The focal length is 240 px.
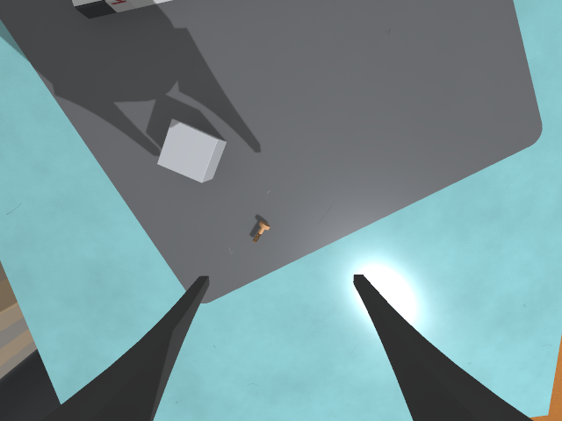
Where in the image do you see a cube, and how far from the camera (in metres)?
[190,152], 0.164 metres

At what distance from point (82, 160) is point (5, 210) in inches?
3.21

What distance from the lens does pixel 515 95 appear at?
194 millimetres

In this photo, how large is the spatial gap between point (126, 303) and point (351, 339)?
222mm

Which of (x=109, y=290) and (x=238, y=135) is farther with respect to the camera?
(x=109, y=290)

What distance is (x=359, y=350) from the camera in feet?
0.810

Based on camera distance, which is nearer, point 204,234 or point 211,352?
point 204,234

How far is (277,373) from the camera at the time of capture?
0.819 feet

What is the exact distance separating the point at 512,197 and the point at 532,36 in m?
0.128

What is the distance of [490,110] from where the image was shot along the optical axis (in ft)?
0.642

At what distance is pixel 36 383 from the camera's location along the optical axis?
300 mm

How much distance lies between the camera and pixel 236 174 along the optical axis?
0.200 m

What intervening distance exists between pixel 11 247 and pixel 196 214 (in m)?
0.165

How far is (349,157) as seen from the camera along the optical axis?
0.200 m

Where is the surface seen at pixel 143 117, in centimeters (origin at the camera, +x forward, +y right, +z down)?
(18.8, -10.8, -7.3)

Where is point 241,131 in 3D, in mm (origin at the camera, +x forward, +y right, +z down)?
(192, -32, -64)

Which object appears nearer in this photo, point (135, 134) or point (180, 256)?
point (135, 134)

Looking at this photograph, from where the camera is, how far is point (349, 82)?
0.614 feet

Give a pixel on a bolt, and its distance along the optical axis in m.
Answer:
(261, 230), 0.205 m
